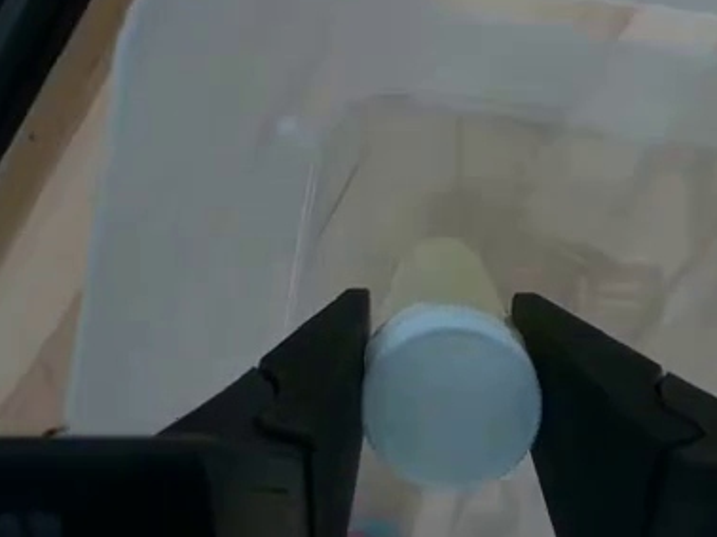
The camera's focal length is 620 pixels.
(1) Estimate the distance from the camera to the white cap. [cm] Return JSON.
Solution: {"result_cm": 8.5}
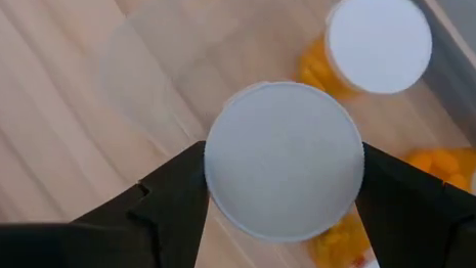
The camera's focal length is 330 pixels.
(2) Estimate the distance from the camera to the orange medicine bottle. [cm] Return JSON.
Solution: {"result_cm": 9.2}
